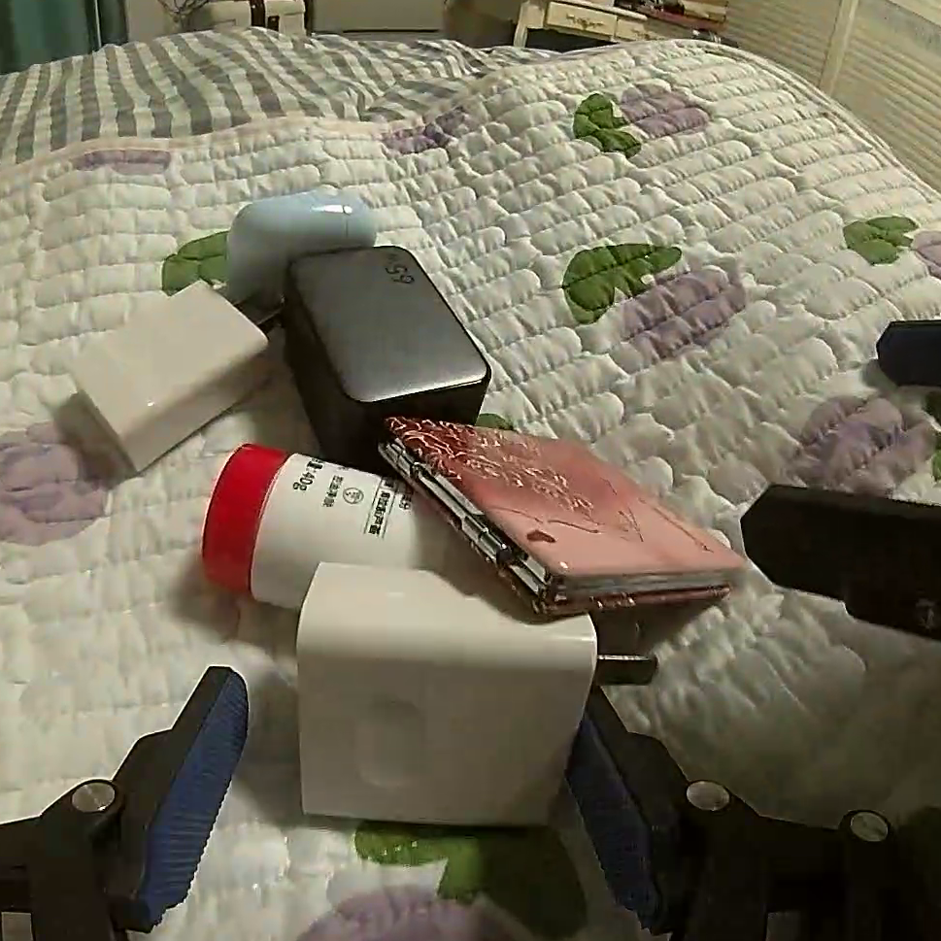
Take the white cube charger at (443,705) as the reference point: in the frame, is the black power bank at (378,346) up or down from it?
Up
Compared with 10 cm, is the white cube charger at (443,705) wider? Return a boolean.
False
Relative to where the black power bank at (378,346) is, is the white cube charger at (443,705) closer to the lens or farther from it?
Closer
